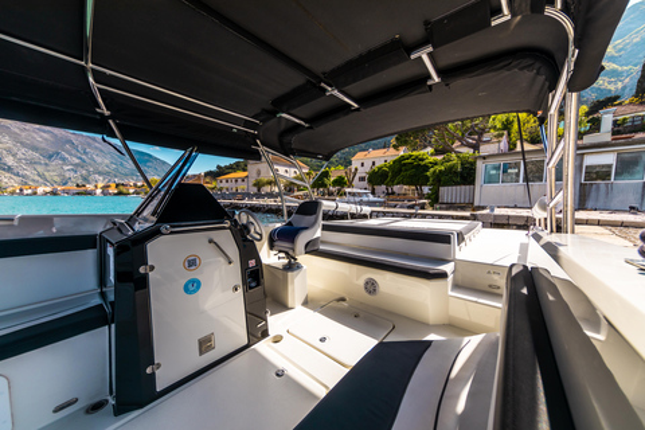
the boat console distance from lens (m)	1.52
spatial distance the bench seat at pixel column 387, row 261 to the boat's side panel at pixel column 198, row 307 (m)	1.45
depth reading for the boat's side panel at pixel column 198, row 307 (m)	1.59
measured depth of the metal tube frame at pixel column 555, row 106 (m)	1.87
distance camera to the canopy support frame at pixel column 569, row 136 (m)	1.52
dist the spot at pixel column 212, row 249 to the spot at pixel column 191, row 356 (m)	0.63
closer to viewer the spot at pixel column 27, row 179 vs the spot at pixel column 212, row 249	spot at pixel column 212, row 249
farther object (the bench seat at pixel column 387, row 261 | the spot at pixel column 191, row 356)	bench seat at pixel column 387, row 261
